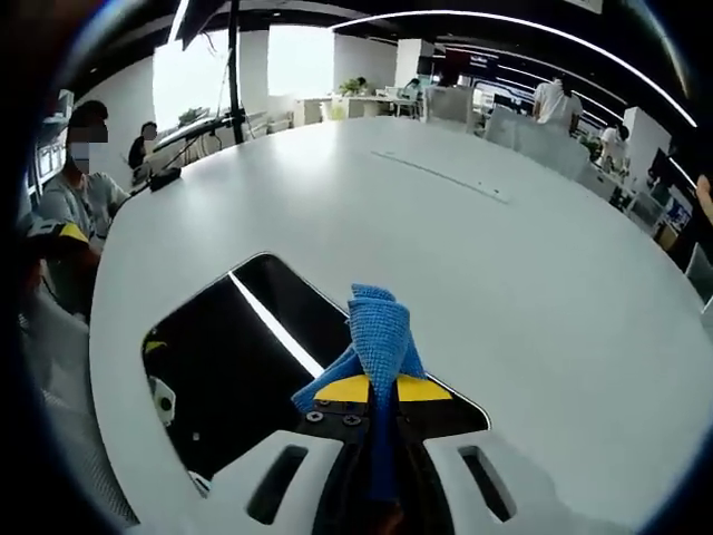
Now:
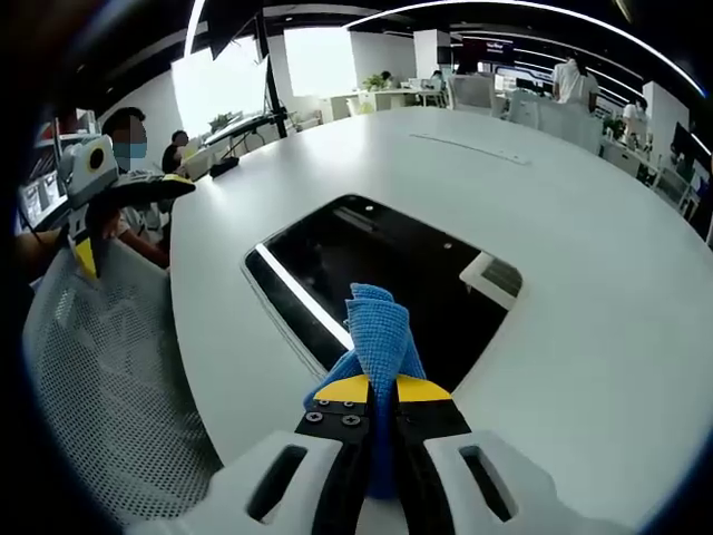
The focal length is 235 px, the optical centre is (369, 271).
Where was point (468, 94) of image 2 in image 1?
[444, 106]
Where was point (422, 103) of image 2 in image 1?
[396, 112]
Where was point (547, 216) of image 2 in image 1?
[537, 296]
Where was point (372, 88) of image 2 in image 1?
[347, 93]
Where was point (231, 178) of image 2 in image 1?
[170, 195]
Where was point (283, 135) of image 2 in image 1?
[239, 140]
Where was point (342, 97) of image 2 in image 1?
[316, 100]
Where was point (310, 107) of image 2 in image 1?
[283, 108]
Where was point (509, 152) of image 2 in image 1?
[489, 184]
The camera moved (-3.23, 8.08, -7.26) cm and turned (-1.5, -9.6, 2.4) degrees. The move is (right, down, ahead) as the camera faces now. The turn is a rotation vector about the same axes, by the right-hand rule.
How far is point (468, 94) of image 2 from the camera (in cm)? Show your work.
Same point in image 1: (444, 106)
Lens distortion: too large to triangulate
Estimated depth ≈ 144.0 cm
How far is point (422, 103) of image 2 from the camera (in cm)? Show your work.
Same point in image 1: (396, 112)
Lens distortion: too large to triangulate
Estimated depth ≈ 312.7 cm
